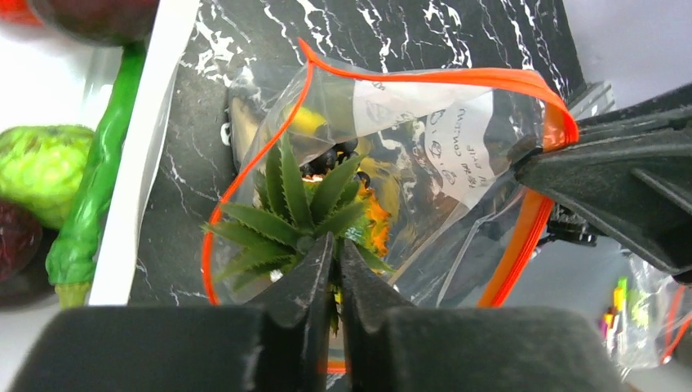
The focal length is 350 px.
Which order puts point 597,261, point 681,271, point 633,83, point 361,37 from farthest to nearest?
point 597,261
point 633,83
point 361,37
point 681,271

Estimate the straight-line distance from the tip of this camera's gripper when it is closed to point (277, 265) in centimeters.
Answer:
3.2

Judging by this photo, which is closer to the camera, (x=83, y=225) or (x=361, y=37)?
(x=83, y=225)

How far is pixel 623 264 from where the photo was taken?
673 mm

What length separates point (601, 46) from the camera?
0.552 meters

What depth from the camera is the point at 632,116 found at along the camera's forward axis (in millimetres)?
122

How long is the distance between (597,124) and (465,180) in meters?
0.057

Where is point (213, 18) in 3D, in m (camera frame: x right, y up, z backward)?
(-0.112, 0.160, -0.310)

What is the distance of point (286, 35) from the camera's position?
0.341 m

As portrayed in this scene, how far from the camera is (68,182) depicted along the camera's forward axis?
0.702ft

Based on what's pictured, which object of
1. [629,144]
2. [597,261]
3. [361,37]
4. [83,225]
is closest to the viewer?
[629,144]

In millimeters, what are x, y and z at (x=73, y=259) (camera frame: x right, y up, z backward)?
(-146, -33, -191)

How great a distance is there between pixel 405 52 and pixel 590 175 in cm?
32.5

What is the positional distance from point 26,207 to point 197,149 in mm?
132

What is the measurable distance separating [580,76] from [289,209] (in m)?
0.606

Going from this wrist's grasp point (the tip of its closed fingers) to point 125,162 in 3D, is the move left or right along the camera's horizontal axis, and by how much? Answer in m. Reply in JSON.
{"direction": "left", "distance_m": 0.101}

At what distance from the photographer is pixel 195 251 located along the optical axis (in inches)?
12.65

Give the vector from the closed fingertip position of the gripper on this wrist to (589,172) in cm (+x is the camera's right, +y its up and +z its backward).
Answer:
(8.9, 2.8, 2.8)

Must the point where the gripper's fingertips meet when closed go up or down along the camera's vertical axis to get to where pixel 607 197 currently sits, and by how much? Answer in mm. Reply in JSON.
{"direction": "up", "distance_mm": 20}

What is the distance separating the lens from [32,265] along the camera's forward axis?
0.209 meters

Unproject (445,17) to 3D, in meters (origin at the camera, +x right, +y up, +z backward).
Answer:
(0.128, 0.221, -0.426)

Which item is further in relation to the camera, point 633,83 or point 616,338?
point 616,338

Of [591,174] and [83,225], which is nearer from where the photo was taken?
[591,174]

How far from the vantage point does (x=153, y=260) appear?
306 millimetres

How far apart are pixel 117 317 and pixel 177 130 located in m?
0.306

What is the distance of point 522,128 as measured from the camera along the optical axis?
12.9 cm

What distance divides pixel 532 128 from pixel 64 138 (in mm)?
261
